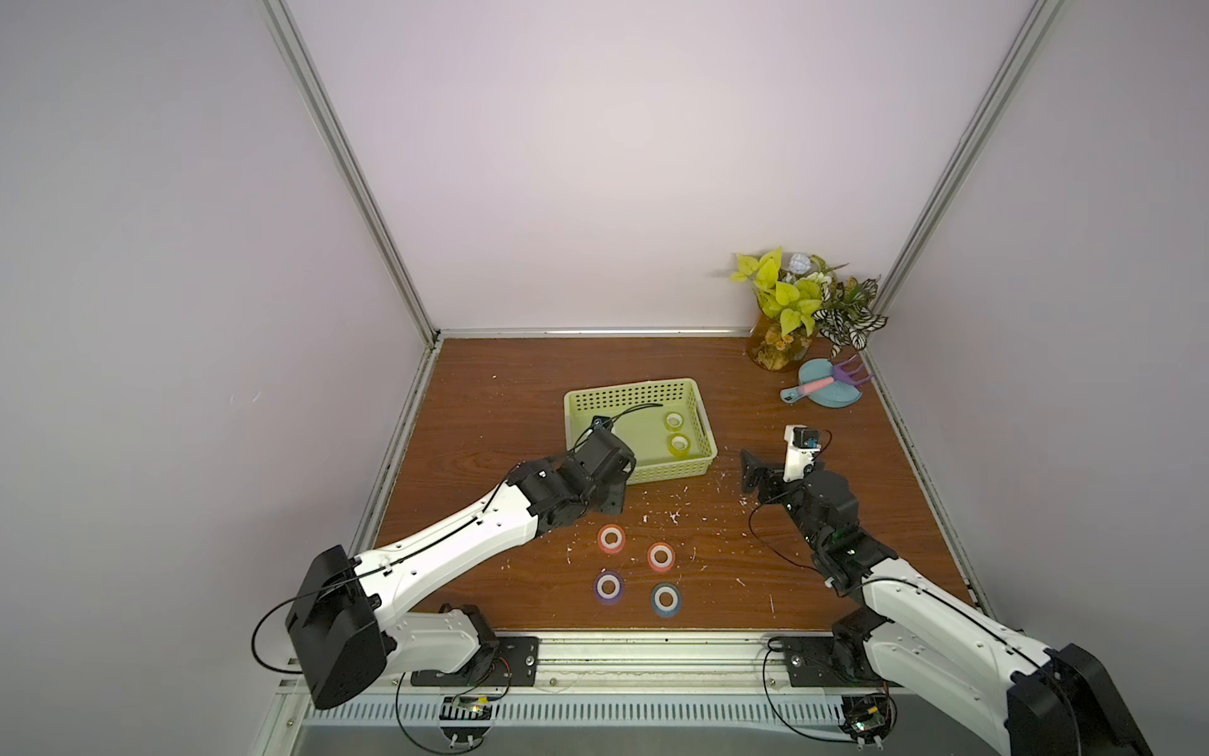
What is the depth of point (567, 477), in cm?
60.4
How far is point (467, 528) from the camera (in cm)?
48.6
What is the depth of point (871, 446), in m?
1.016
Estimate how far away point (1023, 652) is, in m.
0.445
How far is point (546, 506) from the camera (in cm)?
52.4
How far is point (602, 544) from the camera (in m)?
0.871
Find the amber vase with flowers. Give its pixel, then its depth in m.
(774, 349), 1.104 m
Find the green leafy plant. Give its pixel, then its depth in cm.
(837, 312), 91.3 cm
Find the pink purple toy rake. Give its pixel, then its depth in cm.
(839, 375), 113.3 cm
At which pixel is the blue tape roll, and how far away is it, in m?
(666, 597), 0.812 m
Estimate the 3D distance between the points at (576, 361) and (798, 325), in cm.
54.2
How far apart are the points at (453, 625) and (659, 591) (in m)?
0.361
